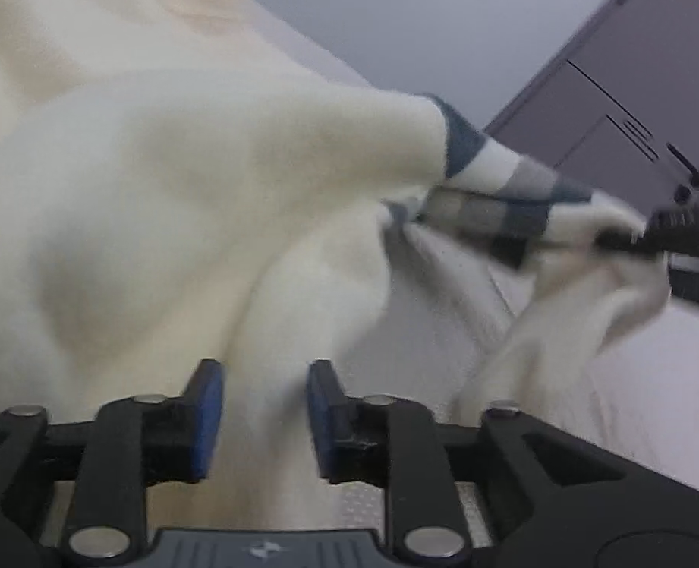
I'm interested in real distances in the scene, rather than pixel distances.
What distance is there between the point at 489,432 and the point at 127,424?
62 millimetres

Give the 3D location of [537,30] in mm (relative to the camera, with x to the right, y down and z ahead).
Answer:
(698, -884, 1832)

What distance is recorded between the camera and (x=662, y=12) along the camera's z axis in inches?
64.65

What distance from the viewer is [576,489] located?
7.3 cm

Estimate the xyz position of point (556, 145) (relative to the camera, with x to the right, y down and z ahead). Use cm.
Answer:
(74.2, -47.3, 189.1)

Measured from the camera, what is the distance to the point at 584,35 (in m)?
1.874

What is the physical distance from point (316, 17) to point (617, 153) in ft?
3.487

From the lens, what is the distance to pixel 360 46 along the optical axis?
5.697ft

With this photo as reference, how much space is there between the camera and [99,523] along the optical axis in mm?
63

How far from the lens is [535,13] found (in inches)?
70.08

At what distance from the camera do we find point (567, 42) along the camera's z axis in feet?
6.207

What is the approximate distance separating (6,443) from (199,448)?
0.113 feet

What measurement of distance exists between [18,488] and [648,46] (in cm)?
211.6

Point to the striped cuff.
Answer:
(505,206)

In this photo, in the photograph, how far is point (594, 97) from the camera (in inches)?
71.31
